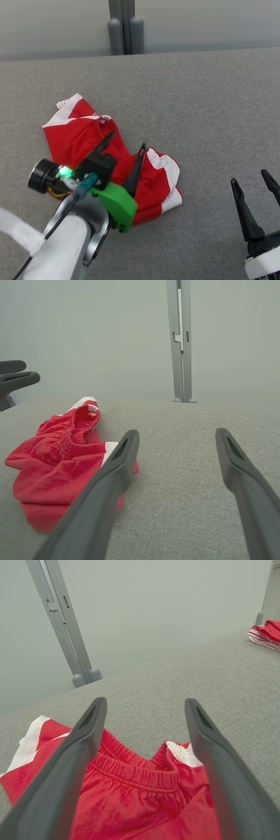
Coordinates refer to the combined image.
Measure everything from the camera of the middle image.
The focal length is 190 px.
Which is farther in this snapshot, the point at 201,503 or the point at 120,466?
the point at 201,503

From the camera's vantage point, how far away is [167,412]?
427 mm

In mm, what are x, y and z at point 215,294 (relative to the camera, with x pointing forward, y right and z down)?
(584, 243, -408)

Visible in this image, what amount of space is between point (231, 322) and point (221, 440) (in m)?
0.663

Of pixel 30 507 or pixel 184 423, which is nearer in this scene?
pixel 30 507

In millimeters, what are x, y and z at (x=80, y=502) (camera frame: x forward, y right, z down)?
(68, -20, 28)

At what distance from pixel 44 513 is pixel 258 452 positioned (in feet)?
0.929

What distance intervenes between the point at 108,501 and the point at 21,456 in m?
0.252

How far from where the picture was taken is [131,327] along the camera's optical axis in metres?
0.753

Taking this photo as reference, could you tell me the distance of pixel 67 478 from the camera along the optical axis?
0.742ft

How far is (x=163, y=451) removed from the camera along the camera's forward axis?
304mm

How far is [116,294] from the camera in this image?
0.715 metres

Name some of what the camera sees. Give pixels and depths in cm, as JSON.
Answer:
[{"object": "shorts", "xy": [53, 455], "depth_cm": 26.0}]

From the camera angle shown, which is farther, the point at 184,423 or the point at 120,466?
the point at 184,423

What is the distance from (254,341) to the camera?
23.46 inches

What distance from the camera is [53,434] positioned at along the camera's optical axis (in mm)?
300

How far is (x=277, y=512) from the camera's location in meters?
0.055

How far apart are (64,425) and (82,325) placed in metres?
0.649
